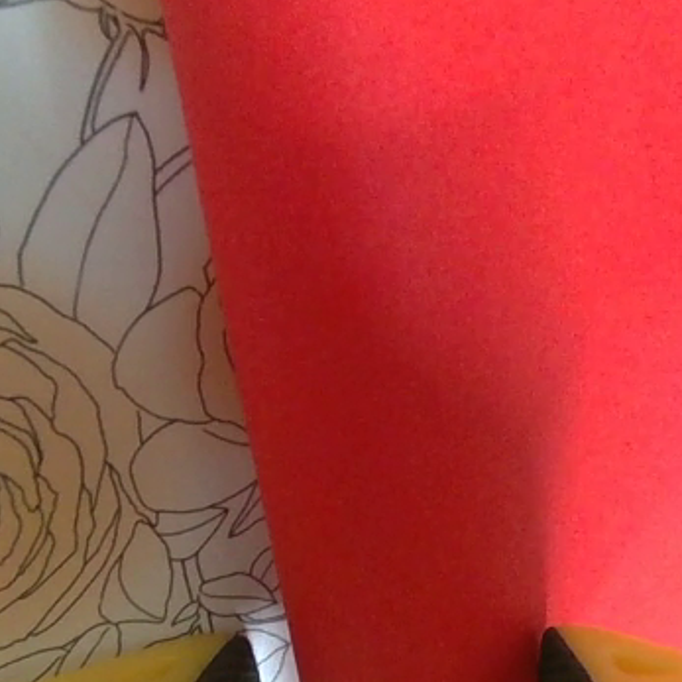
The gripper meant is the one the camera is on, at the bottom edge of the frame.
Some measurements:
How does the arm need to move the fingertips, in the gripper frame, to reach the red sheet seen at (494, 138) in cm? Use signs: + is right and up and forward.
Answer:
(1, 6, 2)
